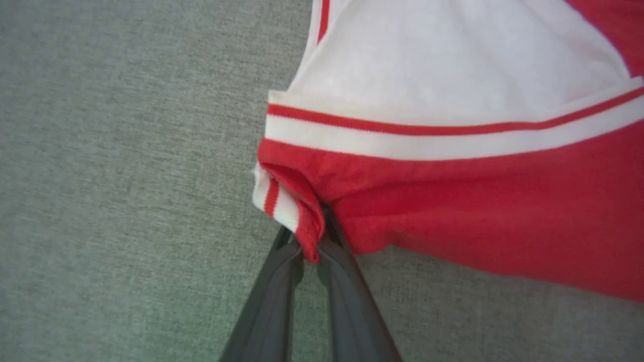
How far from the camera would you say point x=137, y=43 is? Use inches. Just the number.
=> 4.6
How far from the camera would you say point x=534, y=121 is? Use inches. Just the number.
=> 4.1
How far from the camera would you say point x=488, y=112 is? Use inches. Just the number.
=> 4.2
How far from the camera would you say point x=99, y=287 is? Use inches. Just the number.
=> 3.7
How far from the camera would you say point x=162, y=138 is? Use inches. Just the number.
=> 4.1
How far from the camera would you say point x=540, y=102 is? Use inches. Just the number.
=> 4.2
